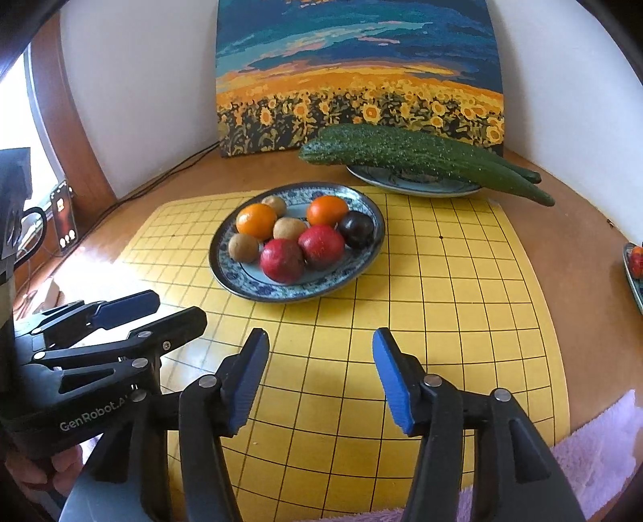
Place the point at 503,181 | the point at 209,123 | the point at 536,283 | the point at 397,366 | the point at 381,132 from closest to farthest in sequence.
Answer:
the point at 397,366 → the point at 536,283 → the point at 503,181 → the point at 381,132 → the point at 209,123

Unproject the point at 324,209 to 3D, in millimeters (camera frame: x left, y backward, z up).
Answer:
(-1, -192, 47)

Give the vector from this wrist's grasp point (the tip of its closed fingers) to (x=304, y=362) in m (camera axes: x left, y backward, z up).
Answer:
(0.013, -0.014, -0.020)

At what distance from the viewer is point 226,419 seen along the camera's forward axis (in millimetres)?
59

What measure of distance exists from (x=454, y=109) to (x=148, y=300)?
1.451ft

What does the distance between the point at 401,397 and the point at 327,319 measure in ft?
0.308

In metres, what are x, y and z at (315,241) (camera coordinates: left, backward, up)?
(0.006, -0.165, 0.019)

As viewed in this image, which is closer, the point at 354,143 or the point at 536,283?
the point at 536,283

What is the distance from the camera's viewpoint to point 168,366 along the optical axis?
0.477 ft

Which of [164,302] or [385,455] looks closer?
[385,455]

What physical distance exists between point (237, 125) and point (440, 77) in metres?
0.350

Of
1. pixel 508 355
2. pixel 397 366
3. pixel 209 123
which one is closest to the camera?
pixel 397 366

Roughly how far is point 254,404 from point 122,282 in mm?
218

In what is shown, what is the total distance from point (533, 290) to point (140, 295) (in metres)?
0.306

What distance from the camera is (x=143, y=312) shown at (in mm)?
148

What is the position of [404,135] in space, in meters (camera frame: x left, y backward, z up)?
(-0.090, -0.236, 0.149)

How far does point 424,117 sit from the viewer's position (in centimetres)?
29.9

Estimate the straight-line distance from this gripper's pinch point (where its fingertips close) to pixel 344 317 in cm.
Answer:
3.4

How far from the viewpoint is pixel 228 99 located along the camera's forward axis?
1.141 feet

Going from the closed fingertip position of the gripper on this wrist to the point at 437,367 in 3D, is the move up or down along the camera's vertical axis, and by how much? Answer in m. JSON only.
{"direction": "down", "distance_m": 0.023}

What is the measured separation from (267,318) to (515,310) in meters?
0.183

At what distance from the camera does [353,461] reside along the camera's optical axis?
0.100 meters

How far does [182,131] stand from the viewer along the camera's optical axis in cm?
41.5

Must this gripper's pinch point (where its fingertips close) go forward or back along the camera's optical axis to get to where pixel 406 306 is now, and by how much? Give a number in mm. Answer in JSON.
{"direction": "forward", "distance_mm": 31}

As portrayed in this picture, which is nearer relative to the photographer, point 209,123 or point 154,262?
point 154,262

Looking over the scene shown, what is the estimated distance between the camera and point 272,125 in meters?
0.361

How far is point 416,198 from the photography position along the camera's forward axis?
24.0cm
